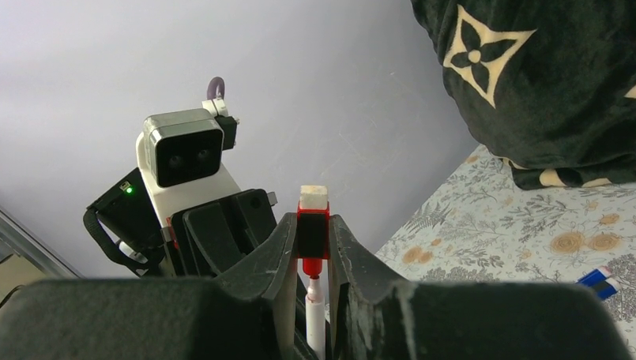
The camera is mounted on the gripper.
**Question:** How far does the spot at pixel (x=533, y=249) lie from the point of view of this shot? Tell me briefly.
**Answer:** Around 47.6cm.

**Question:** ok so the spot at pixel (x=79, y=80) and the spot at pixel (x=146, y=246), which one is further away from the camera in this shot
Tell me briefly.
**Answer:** The spot at pixel (x=79, y=80), I'd say.

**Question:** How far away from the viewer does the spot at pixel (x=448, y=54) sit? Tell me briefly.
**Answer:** About 55.4cm.

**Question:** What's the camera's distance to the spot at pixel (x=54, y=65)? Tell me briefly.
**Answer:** 67.1cm, roughly.

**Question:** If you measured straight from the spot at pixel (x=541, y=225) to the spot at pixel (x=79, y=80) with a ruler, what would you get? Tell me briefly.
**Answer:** Straight line: 87.5cm.

